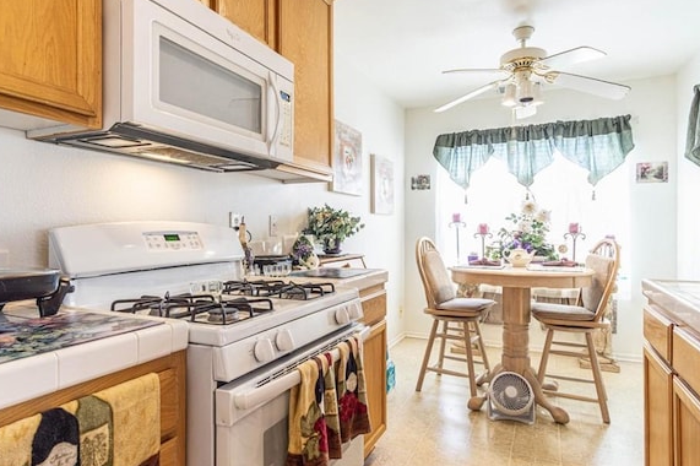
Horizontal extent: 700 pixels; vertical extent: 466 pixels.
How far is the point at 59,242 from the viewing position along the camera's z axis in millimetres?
1218

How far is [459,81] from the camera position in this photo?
3679 mm

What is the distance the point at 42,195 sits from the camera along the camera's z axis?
1.25m

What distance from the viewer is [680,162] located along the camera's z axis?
3.40 metres

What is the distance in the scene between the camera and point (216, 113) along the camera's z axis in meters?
1.41

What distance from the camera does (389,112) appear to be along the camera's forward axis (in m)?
4.14

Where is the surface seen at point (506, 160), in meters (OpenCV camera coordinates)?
(1.53, -0.71, 4.03)

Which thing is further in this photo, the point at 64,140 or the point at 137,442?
the point at 64,140

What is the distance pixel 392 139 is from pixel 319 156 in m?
2.28

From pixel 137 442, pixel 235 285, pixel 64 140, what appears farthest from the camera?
pixel 235 285

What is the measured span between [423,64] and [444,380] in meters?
2.47

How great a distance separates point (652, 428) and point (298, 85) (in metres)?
2.06

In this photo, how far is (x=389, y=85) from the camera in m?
3.80

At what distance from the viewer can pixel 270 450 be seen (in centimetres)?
113

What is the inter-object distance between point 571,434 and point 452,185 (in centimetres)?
258

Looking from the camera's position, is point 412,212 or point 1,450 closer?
point 1,450

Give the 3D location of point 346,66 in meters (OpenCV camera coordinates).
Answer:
(-0.03, -1.30, 3.26)

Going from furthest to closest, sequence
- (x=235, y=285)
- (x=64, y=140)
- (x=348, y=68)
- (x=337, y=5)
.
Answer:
(x=348, y=68) > (x=337, y=5) > (x=235, y=285) > (x=64, y=140)

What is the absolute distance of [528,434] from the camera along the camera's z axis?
234 cm

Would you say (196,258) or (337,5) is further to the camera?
(337,5)

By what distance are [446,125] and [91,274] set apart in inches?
148

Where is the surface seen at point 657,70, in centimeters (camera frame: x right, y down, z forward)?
(254, -134, 339)

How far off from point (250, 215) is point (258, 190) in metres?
0.15
